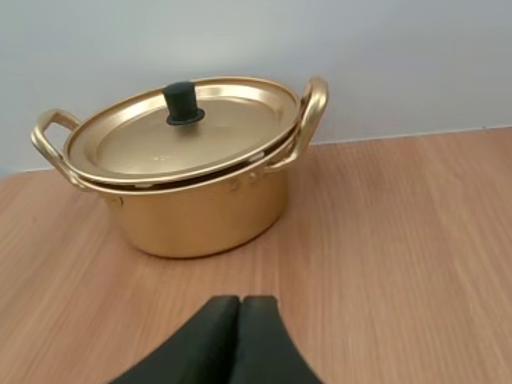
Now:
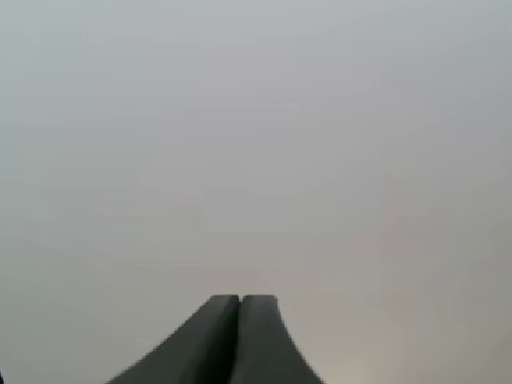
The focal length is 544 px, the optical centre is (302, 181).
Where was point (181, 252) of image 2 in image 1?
out of view
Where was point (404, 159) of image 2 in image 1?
out of view
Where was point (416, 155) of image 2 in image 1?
out of view
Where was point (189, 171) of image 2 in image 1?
out of view
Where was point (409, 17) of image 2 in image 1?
out of view
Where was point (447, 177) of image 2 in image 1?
out of view
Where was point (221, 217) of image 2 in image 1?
out of view
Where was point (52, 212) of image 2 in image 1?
out of view
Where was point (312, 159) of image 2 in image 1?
out of view
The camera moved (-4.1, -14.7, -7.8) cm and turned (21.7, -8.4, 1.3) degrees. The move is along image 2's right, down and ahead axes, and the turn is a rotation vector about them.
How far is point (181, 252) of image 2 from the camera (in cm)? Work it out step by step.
In image 1: out of view, so can't triangulate
Depth by eye: about 54.1 cm
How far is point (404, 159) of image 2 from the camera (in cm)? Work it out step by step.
In image 1: out of view, so can't triangulate
Depth by eye: about 48.9 cm
